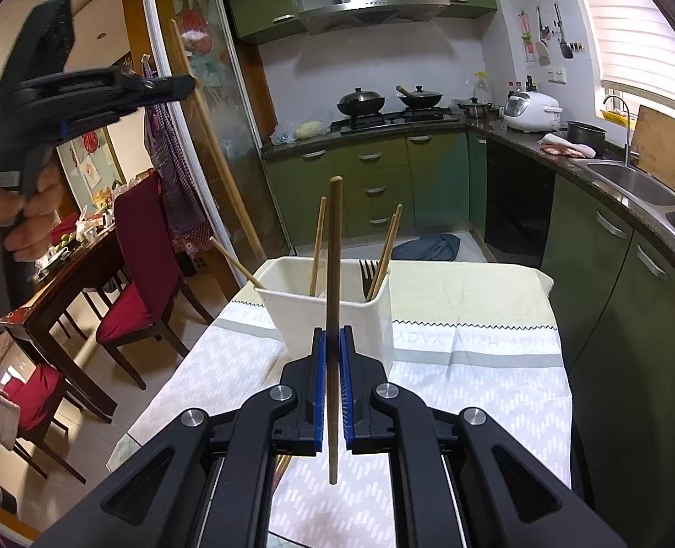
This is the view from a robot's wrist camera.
Quick check: how far is the spot at <355, 97> from the spot at <565, 321>, in feet? Roughly is fine. Answer in a sentence.
They're about 5 feet apart.

Looking at this photo, what's the depth of the spot at <445, 51>, in feet? Roughly is fine. Tell me briefly.
Around 5 feet.

Please tell me the depth of the spot at <449, 217> as seen from the camera. (in feet) Roughly is fine. Tell me briefly.
About 6 feet from the camera.

